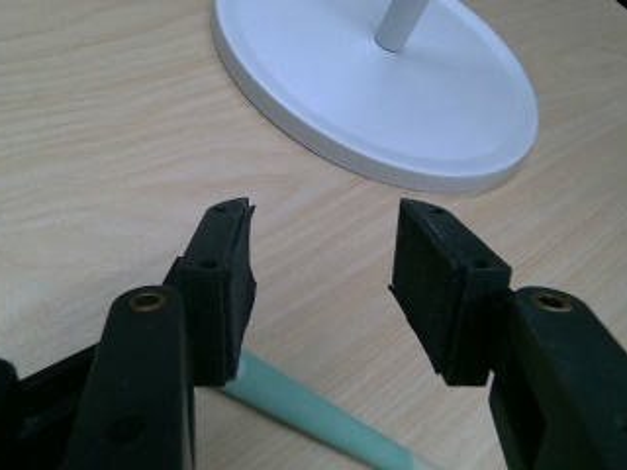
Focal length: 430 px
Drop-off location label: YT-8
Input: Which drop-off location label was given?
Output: YT-8
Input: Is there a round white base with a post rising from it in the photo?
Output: Yes, there is.
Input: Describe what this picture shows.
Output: Two black gripper fingers are open above a light wood-grain surface, with a pale green rod-like object below and a round white base with a post at the top.
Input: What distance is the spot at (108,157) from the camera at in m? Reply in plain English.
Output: From where the picture was taken, the spot at (108,157) is about 0.167 m away.
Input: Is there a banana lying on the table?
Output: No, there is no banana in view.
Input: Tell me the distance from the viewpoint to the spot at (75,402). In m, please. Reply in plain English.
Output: The camera sees the spot at (75,402) at a depth of 0.064 m.
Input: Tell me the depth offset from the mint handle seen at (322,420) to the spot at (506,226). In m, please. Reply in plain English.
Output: Measured from the camera, the spot at (506,226) sits behind the mint handle seen at (322,420) by 0.090 m.
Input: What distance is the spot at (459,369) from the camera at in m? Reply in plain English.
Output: The estimated depth of the spot at (459,369) from the camera is 0.086 m.
